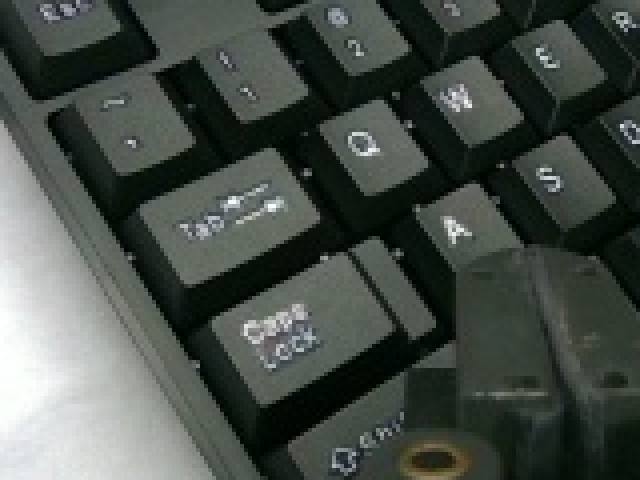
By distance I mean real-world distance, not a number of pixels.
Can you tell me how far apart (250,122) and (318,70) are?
0.017m

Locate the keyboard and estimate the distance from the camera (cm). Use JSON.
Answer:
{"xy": [470, 90], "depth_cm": 13.9}

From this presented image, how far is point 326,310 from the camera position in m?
0.121

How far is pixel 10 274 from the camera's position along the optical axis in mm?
139

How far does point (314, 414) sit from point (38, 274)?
0.050 metres

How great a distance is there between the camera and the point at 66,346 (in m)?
0.135

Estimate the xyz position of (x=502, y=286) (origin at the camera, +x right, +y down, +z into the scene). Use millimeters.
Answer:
(20, 5, 91)

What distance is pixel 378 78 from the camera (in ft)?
0.455

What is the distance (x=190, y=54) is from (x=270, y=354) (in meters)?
0.051

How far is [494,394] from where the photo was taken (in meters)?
0.075

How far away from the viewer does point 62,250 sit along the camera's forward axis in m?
0.142

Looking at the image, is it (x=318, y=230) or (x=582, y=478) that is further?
(x=318, y=230)

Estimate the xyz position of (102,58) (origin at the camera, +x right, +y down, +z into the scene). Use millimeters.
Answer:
(-31, -27, 136)

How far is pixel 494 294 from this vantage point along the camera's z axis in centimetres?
9.0

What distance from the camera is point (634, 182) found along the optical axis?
0.136 metres

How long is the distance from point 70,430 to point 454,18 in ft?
0.286

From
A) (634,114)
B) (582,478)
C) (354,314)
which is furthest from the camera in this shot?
(634,114)
